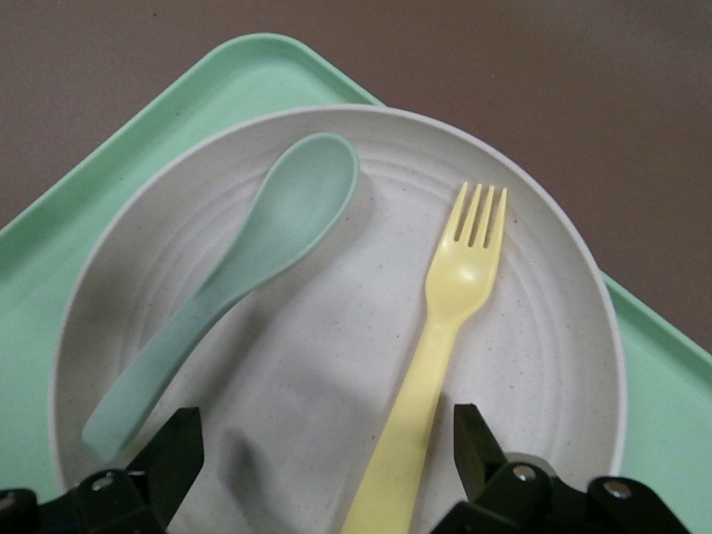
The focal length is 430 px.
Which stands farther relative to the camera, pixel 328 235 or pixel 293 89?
pixel 293 89

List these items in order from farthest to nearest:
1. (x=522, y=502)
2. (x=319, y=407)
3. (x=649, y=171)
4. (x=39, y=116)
(x=39, y=116), (x=649, y=171), (x=319, y=407), (x=522, y=502)

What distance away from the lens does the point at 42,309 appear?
18.5 cm

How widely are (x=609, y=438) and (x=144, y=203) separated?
0.604 feet

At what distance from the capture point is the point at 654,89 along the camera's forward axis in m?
0.202

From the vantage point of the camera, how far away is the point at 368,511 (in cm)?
14.4

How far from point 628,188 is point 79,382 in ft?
0.770

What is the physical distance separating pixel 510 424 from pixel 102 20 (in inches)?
11.17

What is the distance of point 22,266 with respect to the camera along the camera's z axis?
0.616 feet

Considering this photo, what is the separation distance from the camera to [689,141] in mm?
193

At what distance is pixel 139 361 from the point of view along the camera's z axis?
145 mm

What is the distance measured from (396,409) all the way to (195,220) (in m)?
0.111

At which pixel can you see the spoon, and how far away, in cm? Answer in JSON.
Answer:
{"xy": [256, 255], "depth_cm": 16.8}

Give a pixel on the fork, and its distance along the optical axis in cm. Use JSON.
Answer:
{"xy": [463, 267], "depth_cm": 16.8}

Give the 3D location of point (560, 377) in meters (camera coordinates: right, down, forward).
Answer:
(0.074, 0.040, 0.157)

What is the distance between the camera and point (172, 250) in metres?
0.177

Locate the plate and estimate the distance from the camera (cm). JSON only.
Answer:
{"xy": [334, 323], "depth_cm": 17.3}

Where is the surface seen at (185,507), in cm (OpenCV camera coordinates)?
(-6.3, 8.7, 15.5)

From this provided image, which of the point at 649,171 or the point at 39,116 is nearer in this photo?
the point at 649,171

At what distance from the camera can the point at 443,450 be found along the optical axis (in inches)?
6.25
